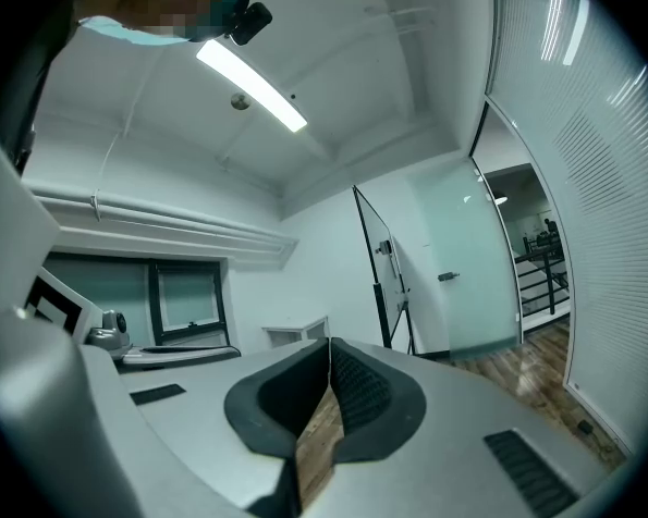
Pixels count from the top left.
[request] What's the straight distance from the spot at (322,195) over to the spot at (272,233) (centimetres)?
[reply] Approximately 105.7cm
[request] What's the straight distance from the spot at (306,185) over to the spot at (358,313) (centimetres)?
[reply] Approximately 233.0cm
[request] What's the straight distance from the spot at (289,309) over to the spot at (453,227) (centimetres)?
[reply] Approximately 275.3cm
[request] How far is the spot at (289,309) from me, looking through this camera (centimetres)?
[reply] Approximately 283.0cm
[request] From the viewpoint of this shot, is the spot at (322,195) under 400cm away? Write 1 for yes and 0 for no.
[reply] 1
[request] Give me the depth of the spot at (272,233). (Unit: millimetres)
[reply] Approximately 2282mm
